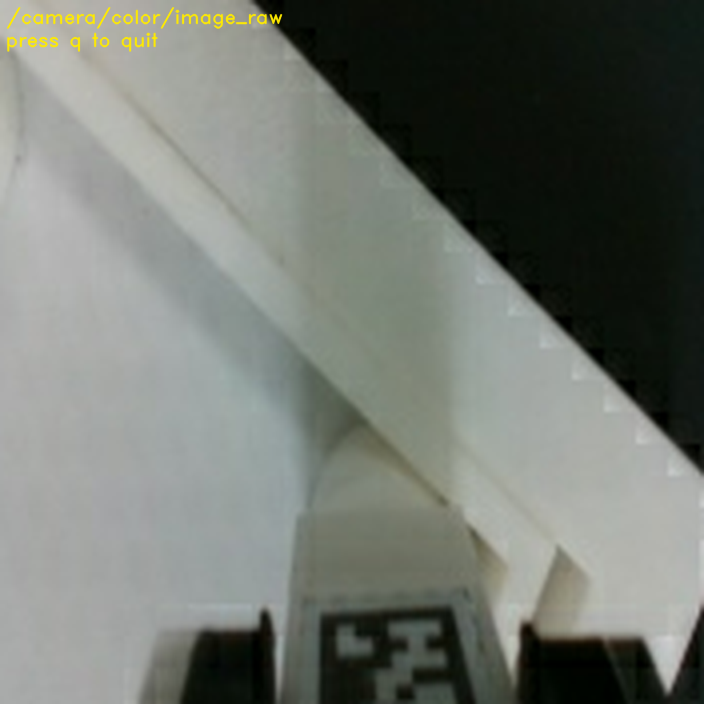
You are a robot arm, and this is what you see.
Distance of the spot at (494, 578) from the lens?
124 millimeters or so.

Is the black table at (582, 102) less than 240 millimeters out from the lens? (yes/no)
yes

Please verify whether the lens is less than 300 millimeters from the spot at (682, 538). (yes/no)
yes

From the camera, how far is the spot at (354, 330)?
It's about 120 millimeters away.

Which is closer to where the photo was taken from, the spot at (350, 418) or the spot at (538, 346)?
The spot at (538, 346) is in front.

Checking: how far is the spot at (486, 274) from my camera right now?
Close to 118 millimeters.

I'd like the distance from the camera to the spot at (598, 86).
It's 139 millimeters away.

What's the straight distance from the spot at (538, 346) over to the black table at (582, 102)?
Best guess: 40 millimeters.

